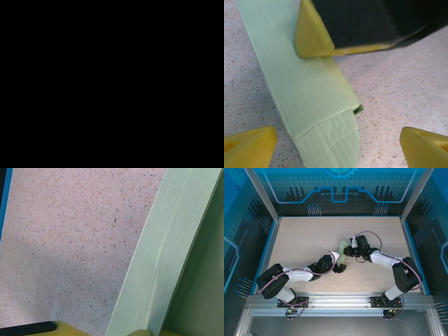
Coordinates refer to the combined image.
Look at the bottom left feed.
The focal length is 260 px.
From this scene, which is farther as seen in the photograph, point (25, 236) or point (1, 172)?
point (1, 172)

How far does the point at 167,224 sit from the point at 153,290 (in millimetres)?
24

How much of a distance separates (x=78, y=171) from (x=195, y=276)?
0.31 m

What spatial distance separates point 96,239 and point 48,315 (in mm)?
155

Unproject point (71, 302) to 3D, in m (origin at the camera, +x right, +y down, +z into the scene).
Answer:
(-0.052, 0.065, 0.349)

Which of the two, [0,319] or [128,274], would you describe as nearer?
[128,274]

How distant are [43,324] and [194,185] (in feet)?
0.40

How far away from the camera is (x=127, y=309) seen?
0.343 ft

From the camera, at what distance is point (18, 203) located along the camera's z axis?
54.4cm

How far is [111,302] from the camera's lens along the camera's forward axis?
0.28 meters

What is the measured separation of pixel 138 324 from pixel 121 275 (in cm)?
17.7

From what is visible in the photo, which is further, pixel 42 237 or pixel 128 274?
pixel 42 237

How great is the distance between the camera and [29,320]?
450 mm

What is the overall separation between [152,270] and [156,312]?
0.050ft

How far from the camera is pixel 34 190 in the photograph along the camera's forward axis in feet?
1.59

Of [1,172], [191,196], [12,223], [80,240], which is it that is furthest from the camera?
[1,172]

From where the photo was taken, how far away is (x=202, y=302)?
0.09 meters

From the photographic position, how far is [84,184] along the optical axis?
1.150 ft

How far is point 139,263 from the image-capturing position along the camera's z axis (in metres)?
0.10

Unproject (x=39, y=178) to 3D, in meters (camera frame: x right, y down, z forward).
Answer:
(-0.126, -0.130, 0.474)

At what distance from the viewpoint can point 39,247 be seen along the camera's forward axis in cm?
44.7

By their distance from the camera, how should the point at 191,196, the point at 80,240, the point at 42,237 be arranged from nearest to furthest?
1. the point at 191,196
2. the point at 80,240
3. the point at 42,237

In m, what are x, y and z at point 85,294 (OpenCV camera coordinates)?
(-0.031, 0.052, 0.324)
